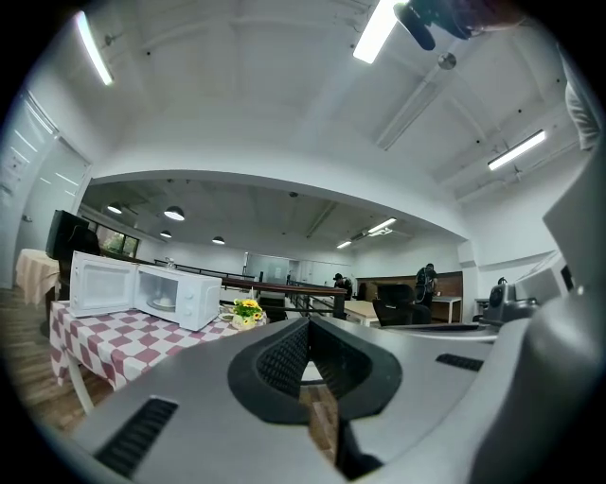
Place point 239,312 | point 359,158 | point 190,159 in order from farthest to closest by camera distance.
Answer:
point 359,158, point 190,159, point 239,312

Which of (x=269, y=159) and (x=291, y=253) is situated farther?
(x=291, y=253)

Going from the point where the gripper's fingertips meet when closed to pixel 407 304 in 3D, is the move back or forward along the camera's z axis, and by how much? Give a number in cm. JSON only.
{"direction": "forward", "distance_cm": 66.3}

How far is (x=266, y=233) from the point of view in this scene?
17.001 ft

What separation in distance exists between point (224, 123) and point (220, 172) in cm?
99.3

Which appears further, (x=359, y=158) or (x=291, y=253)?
(x=291, y=253)

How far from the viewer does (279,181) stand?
5.084ft

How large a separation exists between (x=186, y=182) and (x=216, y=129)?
2.321 meters

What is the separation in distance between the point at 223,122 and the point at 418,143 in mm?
3155

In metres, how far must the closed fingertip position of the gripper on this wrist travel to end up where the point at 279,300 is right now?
6.532

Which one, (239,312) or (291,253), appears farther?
(291,253)

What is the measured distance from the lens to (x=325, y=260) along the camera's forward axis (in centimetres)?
542.6

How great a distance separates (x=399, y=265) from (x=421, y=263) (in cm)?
81.0

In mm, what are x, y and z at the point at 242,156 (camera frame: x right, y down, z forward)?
(-752, -1087, 1497)

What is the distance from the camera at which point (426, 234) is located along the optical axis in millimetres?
3520

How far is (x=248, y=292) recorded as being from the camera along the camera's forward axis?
4.728m

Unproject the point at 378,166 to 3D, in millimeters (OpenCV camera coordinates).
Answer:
(1128, -1213, 1897)

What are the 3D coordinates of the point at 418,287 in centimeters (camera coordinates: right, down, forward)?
(216.2, 81.1, 225.9)

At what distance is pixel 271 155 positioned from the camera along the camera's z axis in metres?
1.570

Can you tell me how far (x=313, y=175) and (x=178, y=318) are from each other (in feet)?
5.813

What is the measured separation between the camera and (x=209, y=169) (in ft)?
4.532

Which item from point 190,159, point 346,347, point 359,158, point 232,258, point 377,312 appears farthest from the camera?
point 232,258

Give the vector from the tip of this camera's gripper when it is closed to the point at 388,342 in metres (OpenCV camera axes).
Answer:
(0.032, -0.007, -0.055)

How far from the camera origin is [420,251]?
11.853 feet

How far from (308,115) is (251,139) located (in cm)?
103.8

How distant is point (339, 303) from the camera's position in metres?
1.410

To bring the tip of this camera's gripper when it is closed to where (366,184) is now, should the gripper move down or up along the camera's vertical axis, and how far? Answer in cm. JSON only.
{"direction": "up", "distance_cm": 87.4}
